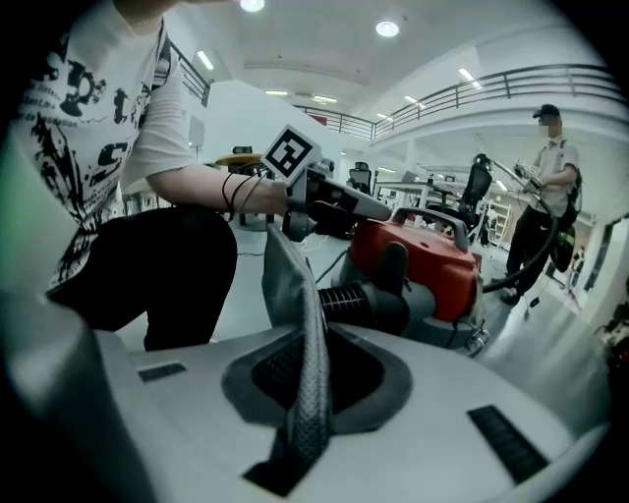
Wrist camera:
Length of the straight line joining the spot at pixel column 407, row 187 and the spot at pixel column 311, row 124? Measure in feet.
Answer: About 10.9 ft.
depth from camera for the spot at pixel column 330, row 135
Measure in feet.
Answer: The depth is 12.3 ft.
camera distance: the spot at pixel column 328, row 145 less than the spot at pixel column 314, row 191? Reply YES or NO.
Answer: NO
So how far is the spot at pixel column 328, row 145 from the spot at pixel column 420, row 142? Measure in feet.
Answer: Around 9.2 ft, point to point.
How much farther from the viewer is the spot at pixel column 311, row 124 than the spot at pixel column 407, row 187? Measure in feet.
Answer: Roughly 5.1 ft.
Is the spot at pixel column 420, row 142 at a shallower depth than the spot at pixel column 301, row 190? Reply YES or NO.
Answer: NO
The spot at pixel column 314, row 191 is how far from the spot at pixel column 330, row 135? Measure in feet.
Answer: It comes to 16.0 ft.
